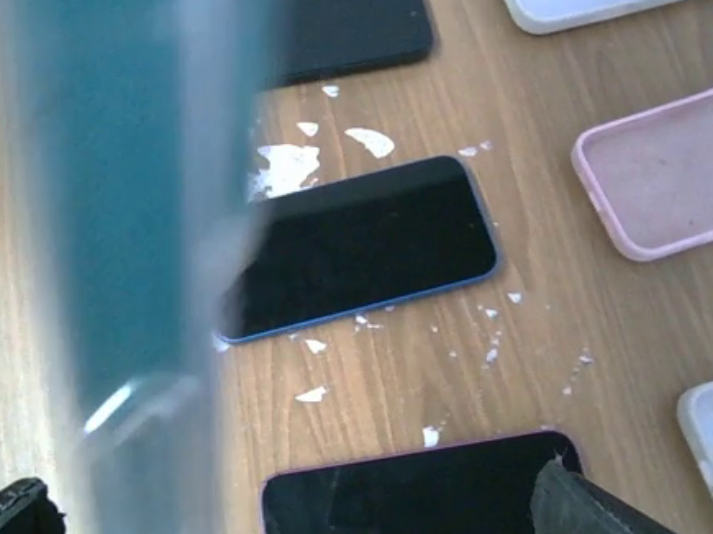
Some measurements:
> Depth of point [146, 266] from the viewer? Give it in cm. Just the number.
32
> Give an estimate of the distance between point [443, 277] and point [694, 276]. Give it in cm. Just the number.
13
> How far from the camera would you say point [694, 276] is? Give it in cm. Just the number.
34
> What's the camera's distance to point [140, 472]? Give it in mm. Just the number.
290
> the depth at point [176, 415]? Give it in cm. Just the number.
30
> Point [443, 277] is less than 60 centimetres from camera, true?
Yes.
